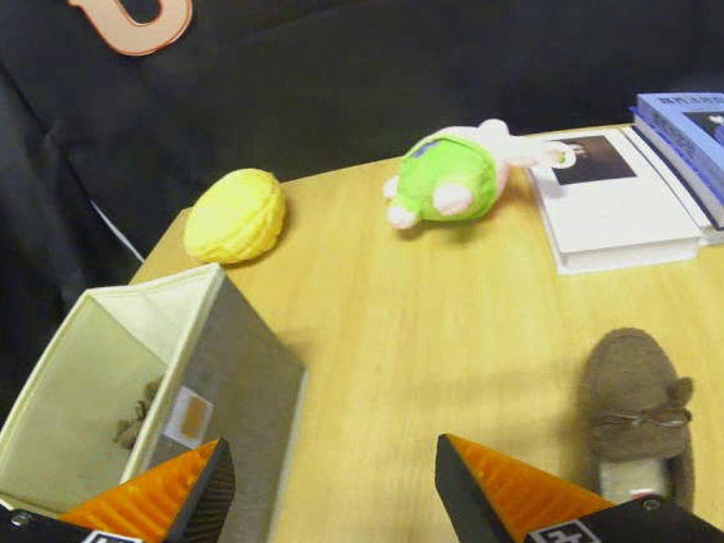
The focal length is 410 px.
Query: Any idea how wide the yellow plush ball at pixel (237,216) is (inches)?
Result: around 5 in
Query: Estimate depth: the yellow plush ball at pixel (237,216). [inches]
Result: around 22 in
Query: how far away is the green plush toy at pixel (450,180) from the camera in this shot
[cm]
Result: around 40 cm
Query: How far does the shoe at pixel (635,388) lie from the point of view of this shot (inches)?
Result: around 8 in
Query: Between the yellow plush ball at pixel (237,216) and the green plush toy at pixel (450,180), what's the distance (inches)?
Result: around 12 in
